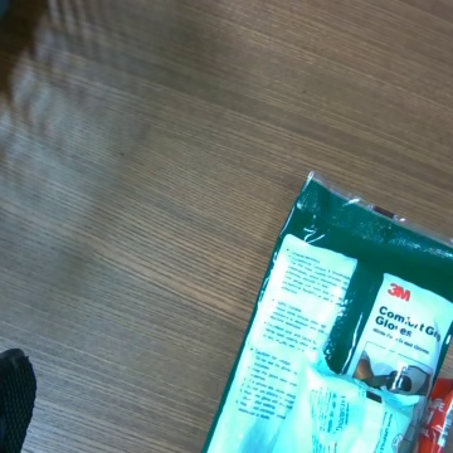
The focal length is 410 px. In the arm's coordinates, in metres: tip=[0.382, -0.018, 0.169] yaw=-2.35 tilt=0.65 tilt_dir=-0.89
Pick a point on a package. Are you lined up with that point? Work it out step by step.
Package: at (356, 312)
Where the gripper would land if lowered straight down: (221, 330)
Offset right in the image ≈ 0.088 m
Offset up in the image ≈ 0.012 m
Image right, in the arm's axes = (cos(yaw), sin(yaw)) = (cos(-2.35), sin(-2.35)) = (-0.703, -0.711)
Image up, in the arm's axes = (-sin(yaw), cos(yaw)) = (0.711, -0.703)
Move = offset right * image right + offset up * image up = 0.088 * (-0.703, -0.711) + 0.012 * (0.711, -0.703) = (-0.053, -0.071) m
Goal = tip + move = (0.382, -0.018) + (-0.053, -0.071) = (0.329, -0.089) m
Distance to move = sqrt((-0.053)^2 + (-0.071)^2) = 0.089 m
Lined up (within 0.02 m)? 0.089 >= 0.02, so no
